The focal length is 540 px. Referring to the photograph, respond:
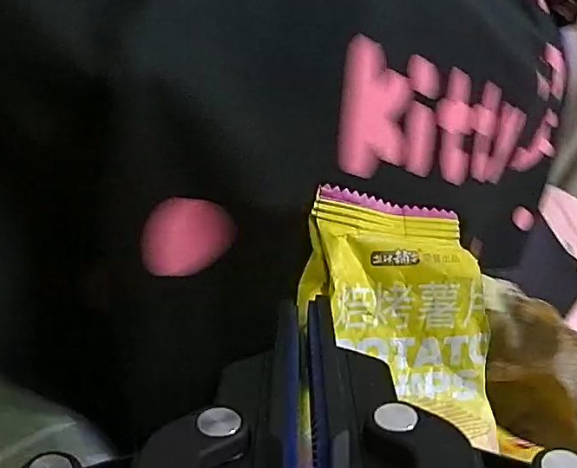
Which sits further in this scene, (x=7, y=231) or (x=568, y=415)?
(x=568, y=415)

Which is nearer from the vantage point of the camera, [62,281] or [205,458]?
[205,458]

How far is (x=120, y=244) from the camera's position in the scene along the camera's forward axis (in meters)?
0.199

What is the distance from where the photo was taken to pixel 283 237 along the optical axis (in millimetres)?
245

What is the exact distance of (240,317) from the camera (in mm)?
254

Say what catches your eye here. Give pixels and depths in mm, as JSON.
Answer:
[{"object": "yellow-pink chip packet", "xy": [398, 330], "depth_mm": 132}]

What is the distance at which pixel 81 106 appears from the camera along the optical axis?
0.171 m

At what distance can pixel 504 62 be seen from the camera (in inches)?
14.97

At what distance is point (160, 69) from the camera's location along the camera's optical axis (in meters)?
0.178

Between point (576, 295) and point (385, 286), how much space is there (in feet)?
3.227

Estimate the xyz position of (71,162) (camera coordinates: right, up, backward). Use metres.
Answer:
(-0.081, 0.026, -0.185)

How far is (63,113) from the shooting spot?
171 millimetres

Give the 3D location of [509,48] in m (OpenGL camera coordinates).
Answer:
(0.180, 0.148, -0.388)

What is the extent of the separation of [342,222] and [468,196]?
0.920 ft

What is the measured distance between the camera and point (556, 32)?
747mm

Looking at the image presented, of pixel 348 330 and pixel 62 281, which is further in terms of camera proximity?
pixel 62 281

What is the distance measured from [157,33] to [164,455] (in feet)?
0.495

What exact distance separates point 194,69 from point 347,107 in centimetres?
8.6
